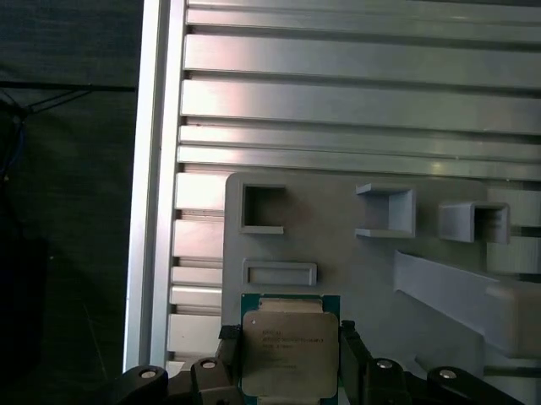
Input: Let me know the depth of the cpu at x=289, y=350. (Unit: cm) Round it. Don't use digits.
Output: Fifteen centimetres.
Input: Quick one: depth of the grey tray at x=338, y=252? (Unit: cm) Round it. Don't use digits.
Output: Twenty-eight centimetres.
Input: From where the camera stands, is the spot at pixel x=275, y=303 or the spot at pixel x=106, y=79 closer?
Output: The spot at pixel x=275, y=303.
